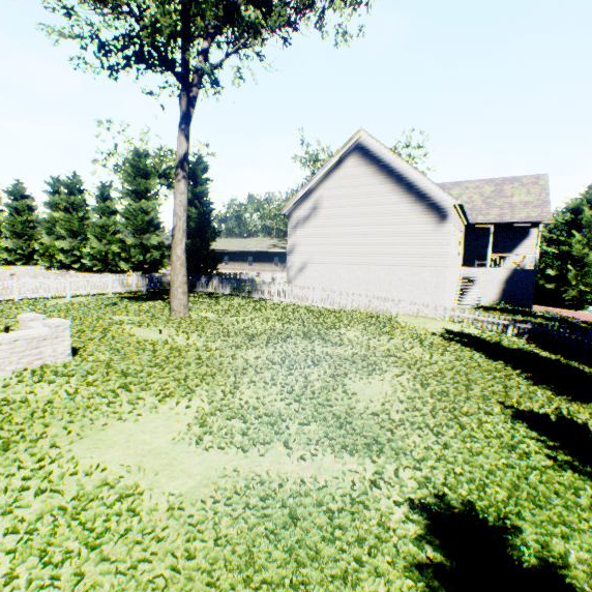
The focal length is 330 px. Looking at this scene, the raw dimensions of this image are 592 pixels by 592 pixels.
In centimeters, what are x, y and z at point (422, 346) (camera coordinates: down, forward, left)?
(177, 1152, -442)

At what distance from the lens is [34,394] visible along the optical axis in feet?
19.8

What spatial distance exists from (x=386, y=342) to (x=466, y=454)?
633 centimetres

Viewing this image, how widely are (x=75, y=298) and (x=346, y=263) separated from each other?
56.3 feet

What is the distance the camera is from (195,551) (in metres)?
3.22

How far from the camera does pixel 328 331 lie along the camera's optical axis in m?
12.6

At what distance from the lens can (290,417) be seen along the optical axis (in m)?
5.94

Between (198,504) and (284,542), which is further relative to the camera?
(198,504)

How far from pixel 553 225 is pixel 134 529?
53.8 m

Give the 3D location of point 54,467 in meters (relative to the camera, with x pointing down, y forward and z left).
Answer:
(2.24, 4.21, 3.15)

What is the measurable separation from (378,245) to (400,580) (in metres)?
18.1

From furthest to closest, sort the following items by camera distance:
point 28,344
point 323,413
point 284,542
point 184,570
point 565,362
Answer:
point 565,362, point 28,344, point 323,413, point 284,542, point 184,570

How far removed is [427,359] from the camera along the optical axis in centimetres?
1014

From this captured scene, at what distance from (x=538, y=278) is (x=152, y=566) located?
171 ft

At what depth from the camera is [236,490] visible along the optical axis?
413 centimetres

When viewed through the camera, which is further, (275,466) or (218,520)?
(275,466)

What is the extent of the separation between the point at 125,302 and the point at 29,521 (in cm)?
1719

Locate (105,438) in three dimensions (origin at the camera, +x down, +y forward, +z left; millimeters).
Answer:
(2173, 4942, 2906)

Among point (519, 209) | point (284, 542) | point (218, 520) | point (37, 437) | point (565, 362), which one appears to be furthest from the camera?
point (519, 209)

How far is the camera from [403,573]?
3274mm

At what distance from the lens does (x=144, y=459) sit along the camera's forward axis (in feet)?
14.9

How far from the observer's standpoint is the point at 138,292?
81.8 feet

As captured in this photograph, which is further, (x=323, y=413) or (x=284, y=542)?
(x=323, y=413)
